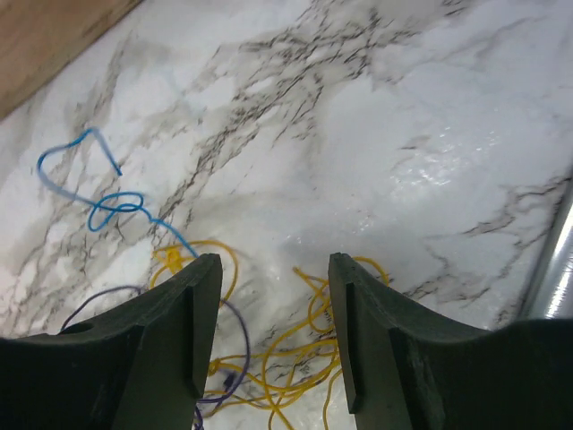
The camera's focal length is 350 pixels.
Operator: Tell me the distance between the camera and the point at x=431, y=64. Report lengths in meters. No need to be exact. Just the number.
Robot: 0.17
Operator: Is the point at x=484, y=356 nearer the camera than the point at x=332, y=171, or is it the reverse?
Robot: point at x=484, y=356
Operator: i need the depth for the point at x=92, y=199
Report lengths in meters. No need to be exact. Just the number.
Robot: 0.24
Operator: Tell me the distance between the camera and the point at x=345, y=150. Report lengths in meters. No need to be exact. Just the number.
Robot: 0.18
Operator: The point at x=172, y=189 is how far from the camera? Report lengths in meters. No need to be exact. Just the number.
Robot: 0.22
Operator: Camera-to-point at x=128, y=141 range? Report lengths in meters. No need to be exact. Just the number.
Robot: 0.23
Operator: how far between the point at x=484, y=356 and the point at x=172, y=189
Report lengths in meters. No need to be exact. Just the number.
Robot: 0.20
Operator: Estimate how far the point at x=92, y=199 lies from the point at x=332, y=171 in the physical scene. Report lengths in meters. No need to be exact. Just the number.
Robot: 0.16
